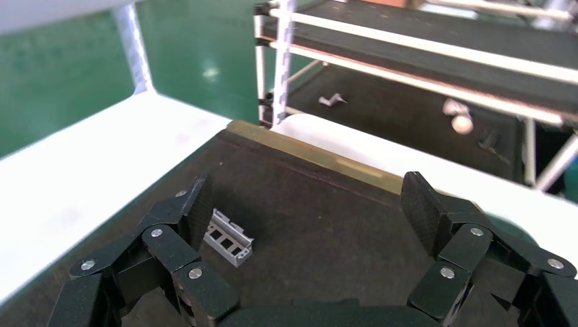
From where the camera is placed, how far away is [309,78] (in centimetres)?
171.9

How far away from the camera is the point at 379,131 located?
4.674 ft

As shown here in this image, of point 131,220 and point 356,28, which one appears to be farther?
point 356,28

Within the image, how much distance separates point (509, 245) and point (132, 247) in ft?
0.423

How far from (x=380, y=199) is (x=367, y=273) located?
127mm

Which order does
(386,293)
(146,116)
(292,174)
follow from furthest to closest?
(146,116) → (292,174) → (386,293)

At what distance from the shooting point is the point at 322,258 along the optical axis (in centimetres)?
36.8

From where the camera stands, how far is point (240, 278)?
345mm

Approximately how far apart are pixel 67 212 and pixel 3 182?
0.461 feet

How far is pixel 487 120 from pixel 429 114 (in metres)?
0.338

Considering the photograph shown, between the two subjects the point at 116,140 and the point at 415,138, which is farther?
the point at 415,138

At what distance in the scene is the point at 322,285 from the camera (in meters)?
0.342

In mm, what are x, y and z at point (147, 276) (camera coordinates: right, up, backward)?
(-50, -38, -103)

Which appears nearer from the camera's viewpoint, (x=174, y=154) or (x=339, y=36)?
(x=174, y=154)

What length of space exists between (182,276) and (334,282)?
292 millimetres

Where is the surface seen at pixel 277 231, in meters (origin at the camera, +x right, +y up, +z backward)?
(-0.016, -0.085, -0.394)

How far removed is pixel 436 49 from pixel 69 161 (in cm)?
103.7

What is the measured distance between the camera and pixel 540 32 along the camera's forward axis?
1.283 meters

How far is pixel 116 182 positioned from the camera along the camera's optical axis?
528 millimetres

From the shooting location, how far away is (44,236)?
1.453 ft

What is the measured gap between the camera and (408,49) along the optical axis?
105.9 cm

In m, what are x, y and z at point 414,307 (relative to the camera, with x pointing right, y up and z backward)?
(0.031, -0.035, -0.073)

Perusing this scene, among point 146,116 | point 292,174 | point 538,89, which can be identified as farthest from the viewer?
point 538,89
